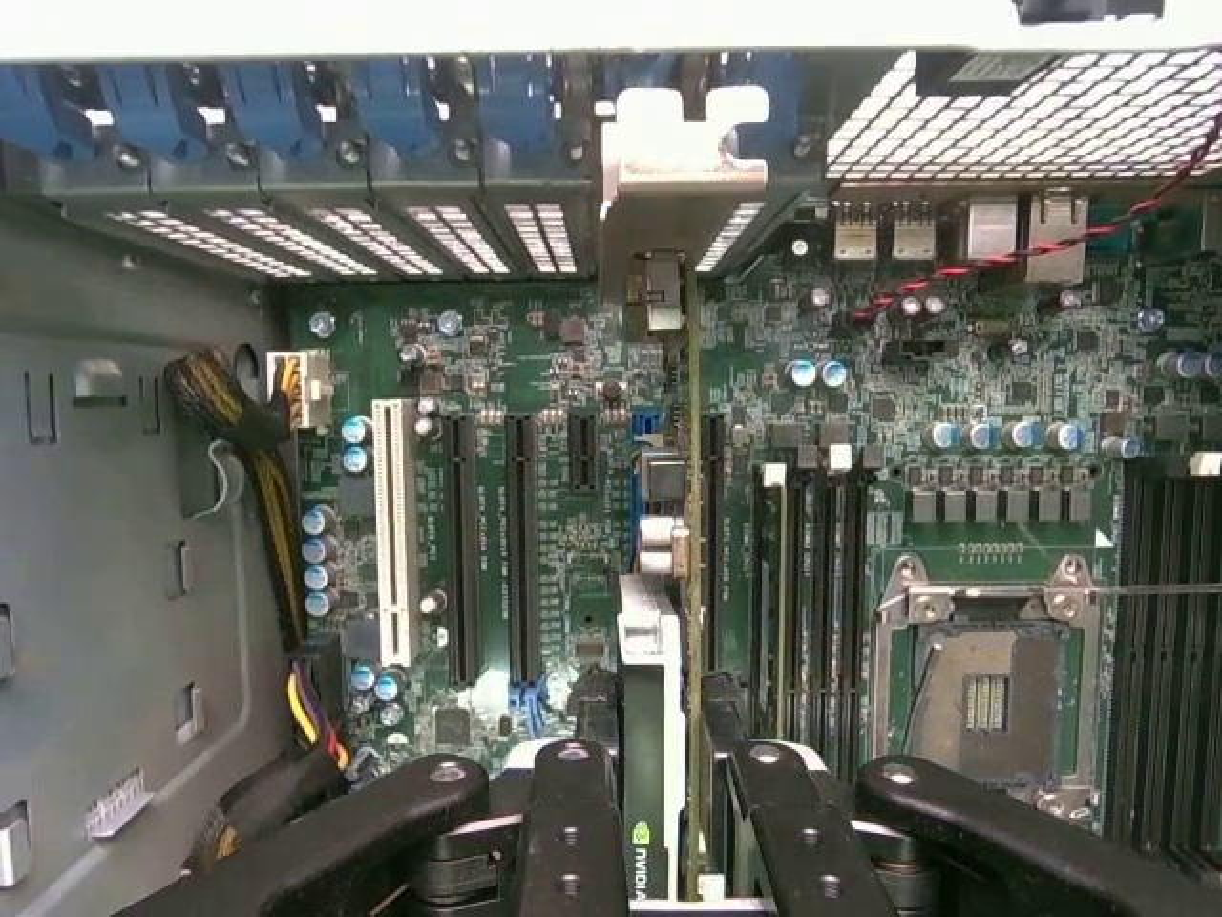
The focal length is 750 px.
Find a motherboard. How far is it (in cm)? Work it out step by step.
Position in the image: (919, 467)
Edge pixels: (304, 545), (1123, 531)
Apparent span = √((1123 − 304)² + (545 − 531)²) = 819 px
Real span ≈ 27.2 cm
Depth = focal length × real span ÷ apparent span = 750 × 27.2 ÷ 819 = 24.9 cm
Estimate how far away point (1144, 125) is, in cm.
16.5
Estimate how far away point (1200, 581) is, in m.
0.25
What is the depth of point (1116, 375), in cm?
24.5
